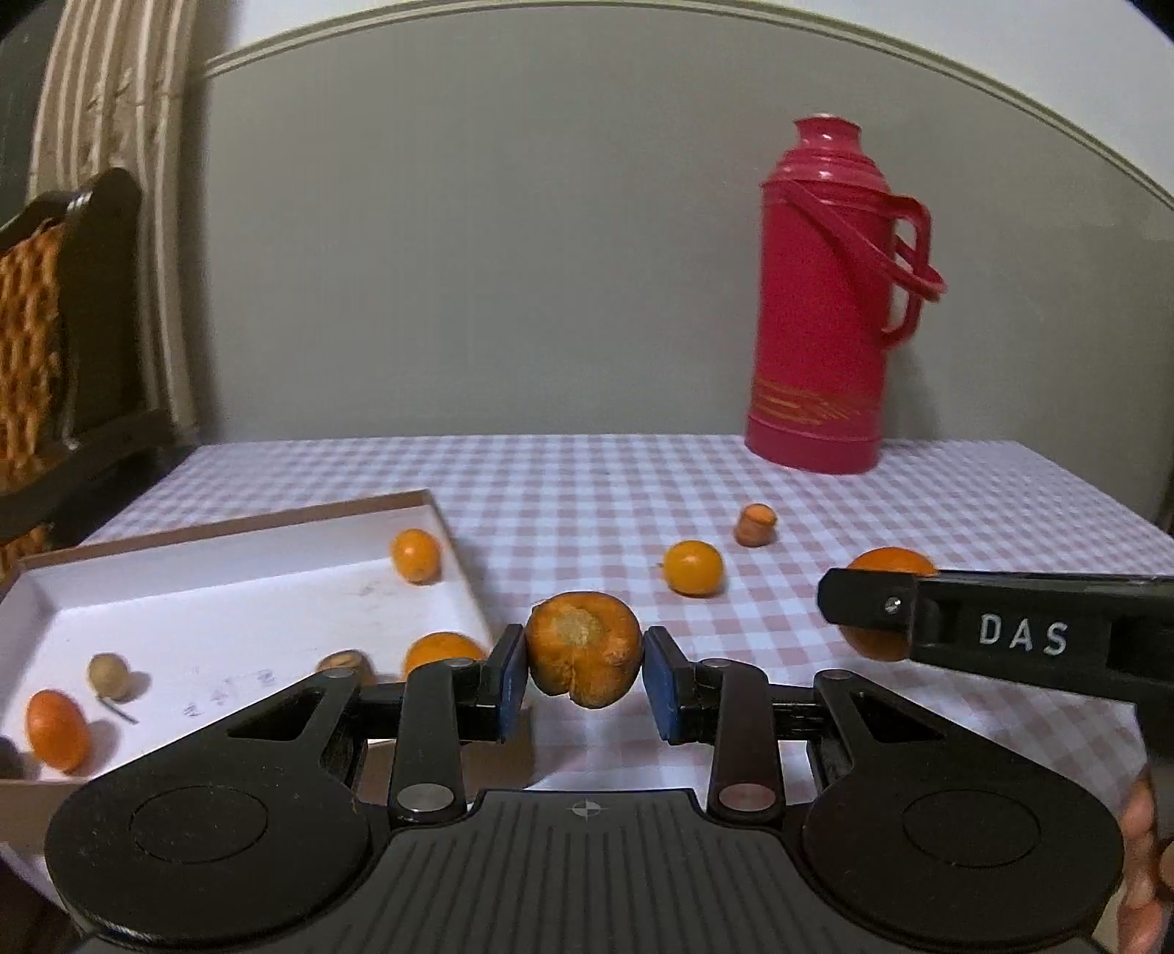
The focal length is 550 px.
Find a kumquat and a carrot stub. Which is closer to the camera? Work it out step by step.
Kumquat: pixel (692, 567), depth: about 31.1 cm
Carrot stub: pixel (582, 649), depth: about 14.2 cm
Depths: 14.2 < 31.1
Closer to the camera: carrot stub
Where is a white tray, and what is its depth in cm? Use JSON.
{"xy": [219, 587], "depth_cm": 30.3}
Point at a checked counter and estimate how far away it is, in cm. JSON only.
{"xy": [916, 514], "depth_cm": 42.6}
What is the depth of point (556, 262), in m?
0.569
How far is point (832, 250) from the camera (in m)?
0.424
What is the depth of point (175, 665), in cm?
23.1
